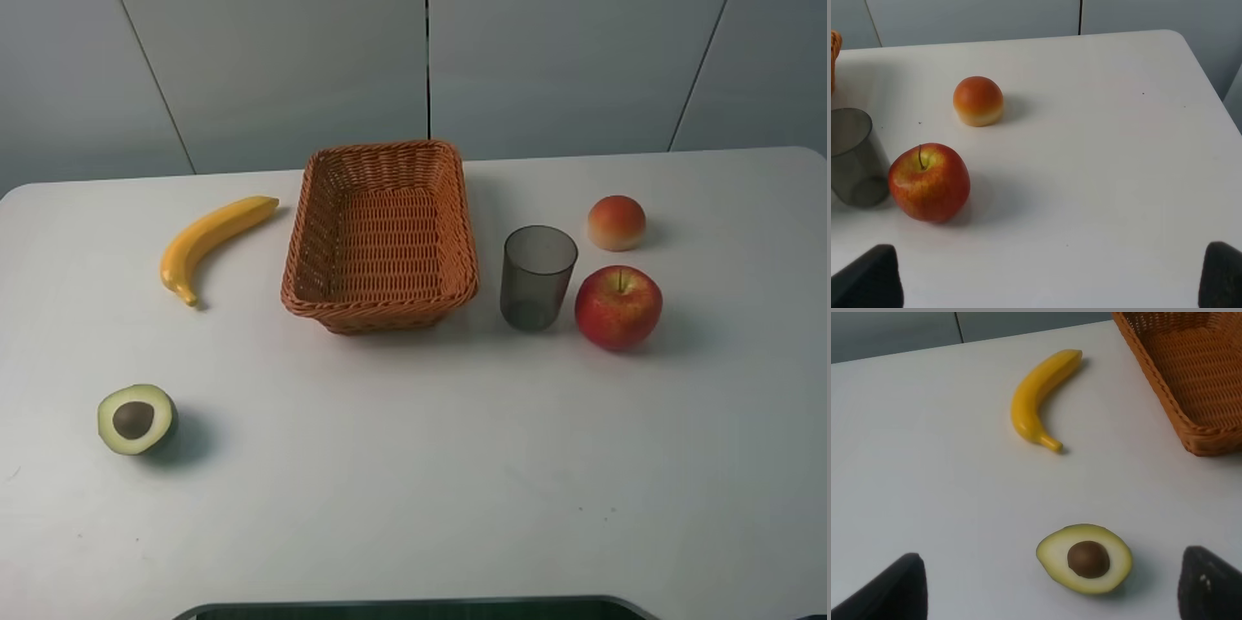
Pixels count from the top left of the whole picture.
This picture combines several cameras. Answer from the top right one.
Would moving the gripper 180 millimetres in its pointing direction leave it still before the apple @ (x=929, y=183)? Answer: Yes
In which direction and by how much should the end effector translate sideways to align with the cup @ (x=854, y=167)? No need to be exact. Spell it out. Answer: Left one hundred eighty-one millimetres
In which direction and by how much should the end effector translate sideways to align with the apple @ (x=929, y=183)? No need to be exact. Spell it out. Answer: Left one hundred six millimetres
